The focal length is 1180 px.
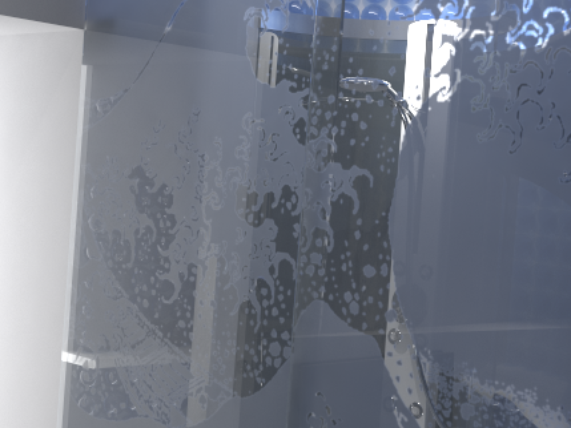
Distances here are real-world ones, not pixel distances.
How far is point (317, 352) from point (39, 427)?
1322 mm

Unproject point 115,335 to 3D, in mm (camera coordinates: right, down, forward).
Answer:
(-547, 393, 3774)

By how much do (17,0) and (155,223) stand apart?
0.85 meters

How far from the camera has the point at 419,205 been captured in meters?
3.00

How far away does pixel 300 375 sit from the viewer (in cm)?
324

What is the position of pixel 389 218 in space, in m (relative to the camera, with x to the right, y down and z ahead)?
(0.26, 0.01, 3.06)

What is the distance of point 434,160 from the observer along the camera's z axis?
117 inches

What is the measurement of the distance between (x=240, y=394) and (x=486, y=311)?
856 mm

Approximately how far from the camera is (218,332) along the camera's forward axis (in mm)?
3473

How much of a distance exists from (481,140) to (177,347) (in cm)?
120

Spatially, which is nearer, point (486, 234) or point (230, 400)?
point (486, 234)

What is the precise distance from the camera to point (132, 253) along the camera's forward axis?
147 inches

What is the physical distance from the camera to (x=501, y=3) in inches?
113

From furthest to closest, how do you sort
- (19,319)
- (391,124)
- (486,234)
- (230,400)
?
(19,319), (230,400), (391,124), (486,234)

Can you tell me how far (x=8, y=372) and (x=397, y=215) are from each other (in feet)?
5.90

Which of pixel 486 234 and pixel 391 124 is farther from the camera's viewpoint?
pixel 391 124

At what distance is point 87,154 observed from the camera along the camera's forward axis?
3.89 m

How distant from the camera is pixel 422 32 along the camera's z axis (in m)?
3.01

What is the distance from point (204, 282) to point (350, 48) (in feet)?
2.77

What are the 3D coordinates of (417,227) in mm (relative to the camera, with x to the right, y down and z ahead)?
(324, 34, 3003)

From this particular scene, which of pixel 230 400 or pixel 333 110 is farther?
pixel 230 400

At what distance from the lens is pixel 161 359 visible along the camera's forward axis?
3.63m

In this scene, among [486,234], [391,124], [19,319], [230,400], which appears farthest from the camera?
[19,319]
